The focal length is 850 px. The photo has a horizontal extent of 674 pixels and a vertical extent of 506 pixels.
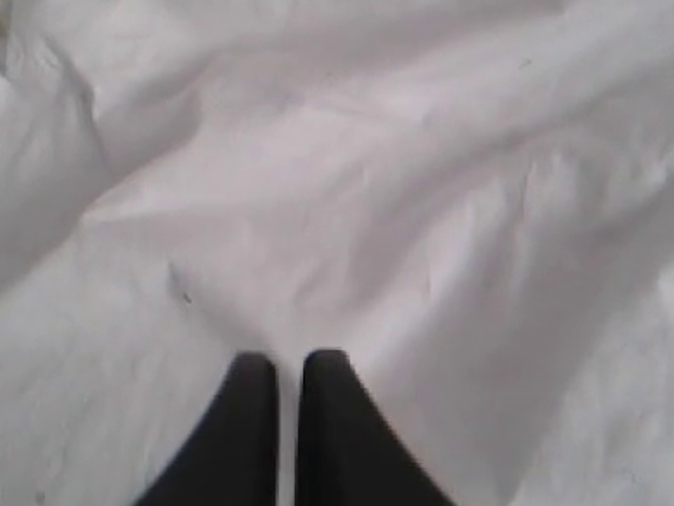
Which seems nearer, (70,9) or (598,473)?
(598,473)

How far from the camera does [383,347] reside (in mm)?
295

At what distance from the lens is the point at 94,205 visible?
0.362 m

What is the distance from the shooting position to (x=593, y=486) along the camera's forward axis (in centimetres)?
26.6

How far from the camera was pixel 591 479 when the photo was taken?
0.873 feet

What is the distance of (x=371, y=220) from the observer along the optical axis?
0.298 metres

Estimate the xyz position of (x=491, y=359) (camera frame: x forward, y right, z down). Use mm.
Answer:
(281, 49, 34)

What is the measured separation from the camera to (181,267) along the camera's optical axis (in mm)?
338

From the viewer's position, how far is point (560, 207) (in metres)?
0.278

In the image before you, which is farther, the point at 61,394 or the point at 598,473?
the point at 61,394

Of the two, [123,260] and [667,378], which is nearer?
[667,378]

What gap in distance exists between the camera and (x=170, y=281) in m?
0.343

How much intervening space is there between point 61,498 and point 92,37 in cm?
19.5

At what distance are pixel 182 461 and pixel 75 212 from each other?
30.0 cm

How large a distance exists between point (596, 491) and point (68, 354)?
211 mm

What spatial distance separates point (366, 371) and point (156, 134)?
0.138 metres

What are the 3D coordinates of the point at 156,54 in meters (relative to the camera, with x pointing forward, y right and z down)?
(0.351, -0.076, -0.083)

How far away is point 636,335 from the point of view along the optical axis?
10.48 inches

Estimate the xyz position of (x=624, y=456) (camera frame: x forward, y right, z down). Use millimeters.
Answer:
(264, 84, 59)

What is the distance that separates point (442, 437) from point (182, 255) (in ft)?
0.402

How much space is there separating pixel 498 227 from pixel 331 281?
0.061 metres
